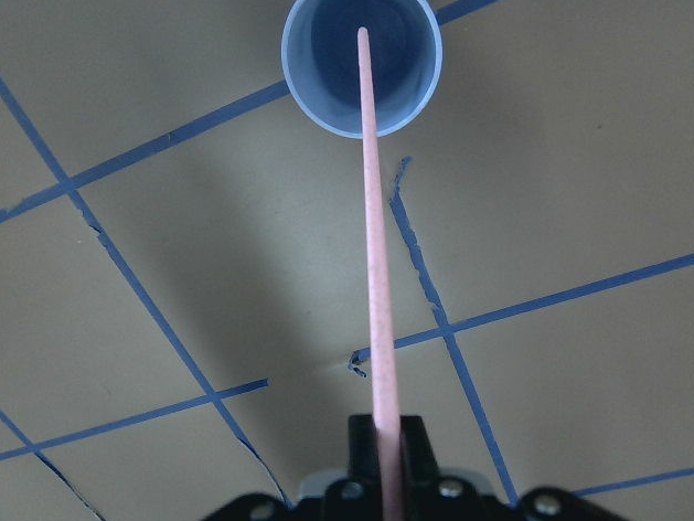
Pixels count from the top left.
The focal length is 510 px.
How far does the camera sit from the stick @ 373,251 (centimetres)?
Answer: 19.5
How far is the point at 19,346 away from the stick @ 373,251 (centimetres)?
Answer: 45.7
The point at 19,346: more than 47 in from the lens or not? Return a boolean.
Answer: False
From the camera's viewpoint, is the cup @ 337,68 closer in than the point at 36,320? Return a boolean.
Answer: True
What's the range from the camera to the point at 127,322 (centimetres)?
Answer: 47.3
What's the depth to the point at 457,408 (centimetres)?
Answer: 48.7
